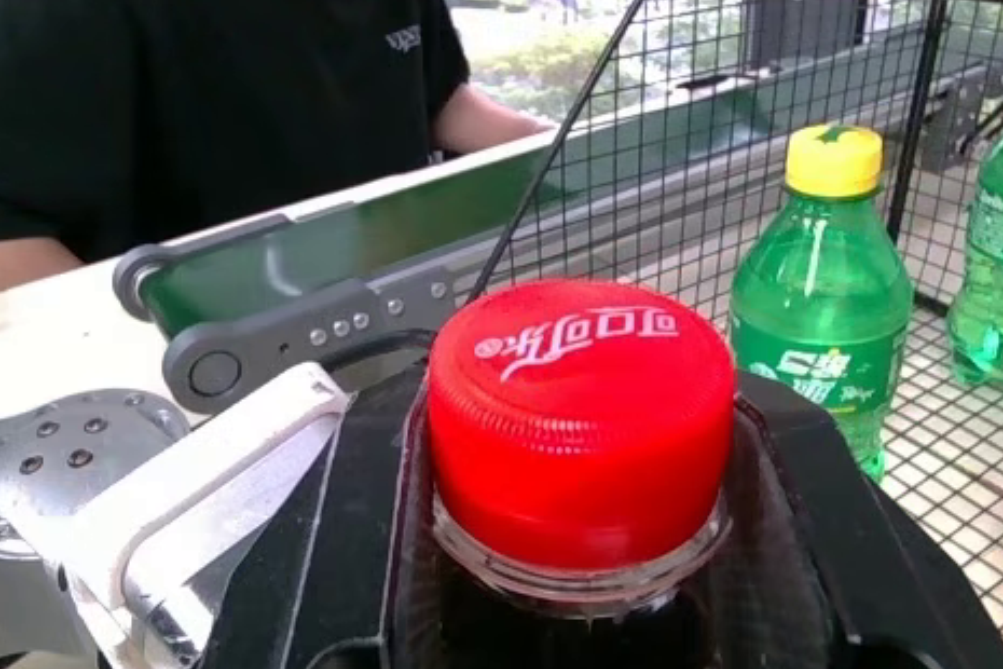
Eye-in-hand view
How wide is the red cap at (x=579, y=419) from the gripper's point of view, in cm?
2.5 cm.
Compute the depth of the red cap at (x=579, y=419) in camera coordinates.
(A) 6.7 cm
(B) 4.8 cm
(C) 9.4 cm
A
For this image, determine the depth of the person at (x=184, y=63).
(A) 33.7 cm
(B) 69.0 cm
B
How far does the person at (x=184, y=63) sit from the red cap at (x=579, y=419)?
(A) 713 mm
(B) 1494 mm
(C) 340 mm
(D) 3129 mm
A
